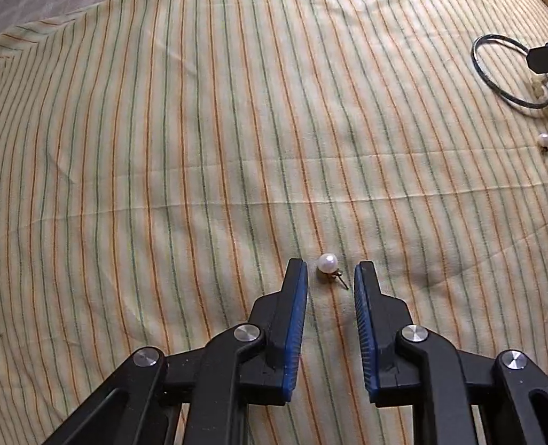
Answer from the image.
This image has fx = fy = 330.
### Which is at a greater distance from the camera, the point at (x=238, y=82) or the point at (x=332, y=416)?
The point at (x=238, y=82) is further away.

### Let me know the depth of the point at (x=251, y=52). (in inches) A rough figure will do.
The camera is 7 inches from the point at (x=251, y=52).

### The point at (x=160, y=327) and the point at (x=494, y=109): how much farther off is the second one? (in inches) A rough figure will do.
1 inch farther.

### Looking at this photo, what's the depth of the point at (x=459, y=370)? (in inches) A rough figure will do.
It's roughly 2 inches from the lens.

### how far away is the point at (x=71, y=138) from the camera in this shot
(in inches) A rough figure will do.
6 inches.

